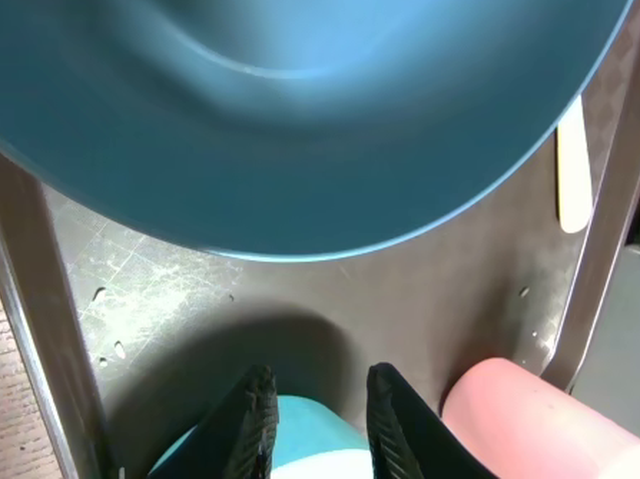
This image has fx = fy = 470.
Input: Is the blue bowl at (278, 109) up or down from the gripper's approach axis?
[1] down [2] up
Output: 2
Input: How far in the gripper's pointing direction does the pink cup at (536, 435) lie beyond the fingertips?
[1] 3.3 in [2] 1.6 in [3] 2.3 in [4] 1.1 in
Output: 1
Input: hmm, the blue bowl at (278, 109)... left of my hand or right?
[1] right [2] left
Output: 2
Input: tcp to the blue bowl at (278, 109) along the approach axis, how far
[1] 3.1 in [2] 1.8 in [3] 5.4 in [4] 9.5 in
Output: 1
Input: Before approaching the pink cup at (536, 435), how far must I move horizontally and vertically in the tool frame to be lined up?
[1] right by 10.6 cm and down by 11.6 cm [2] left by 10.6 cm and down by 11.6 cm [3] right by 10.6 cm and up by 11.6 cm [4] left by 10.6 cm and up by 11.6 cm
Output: 1
